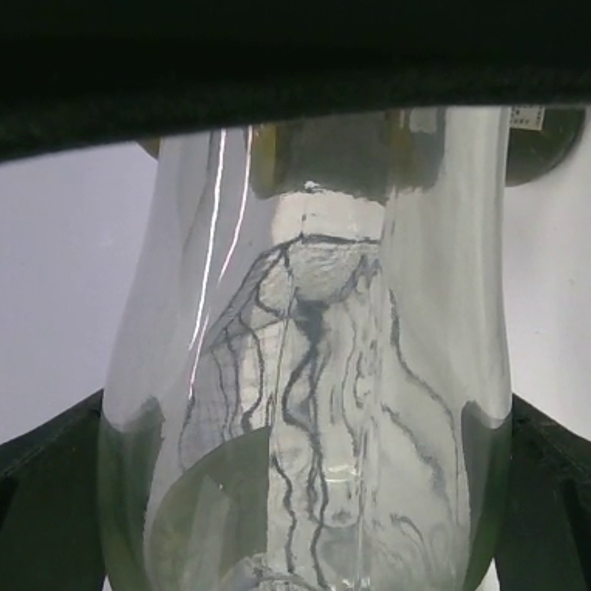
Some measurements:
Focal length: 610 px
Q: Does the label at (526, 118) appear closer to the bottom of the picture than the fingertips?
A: No.
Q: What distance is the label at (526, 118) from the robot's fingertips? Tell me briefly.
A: Measured at the fingertips, my distance to the label at (526, 118) is 18.4 cm.
